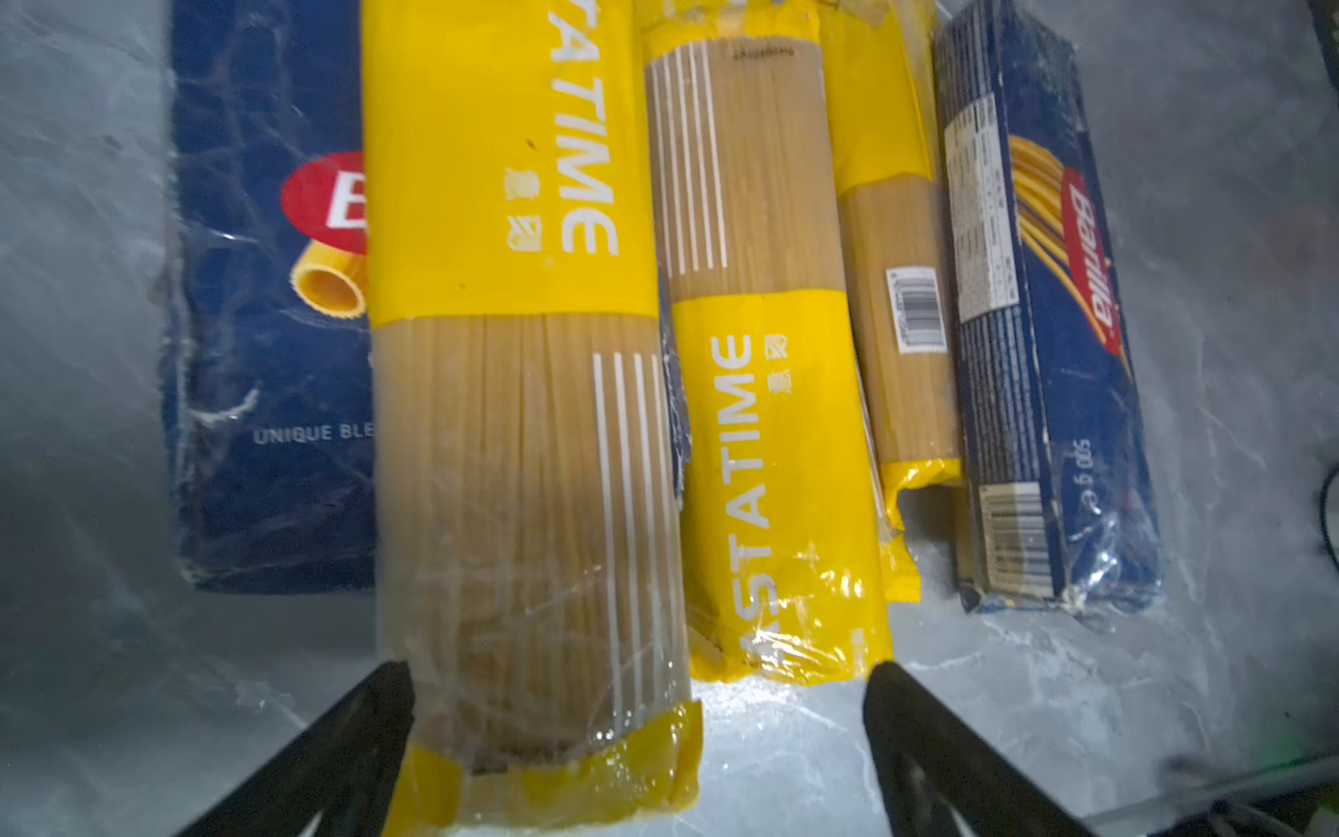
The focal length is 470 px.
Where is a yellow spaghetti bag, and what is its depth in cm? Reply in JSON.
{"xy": [788, 612], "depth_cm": 16.8}
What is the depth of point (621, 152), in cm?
13.7
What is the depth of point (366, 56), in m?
0.130
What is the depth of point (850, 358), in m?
0.190
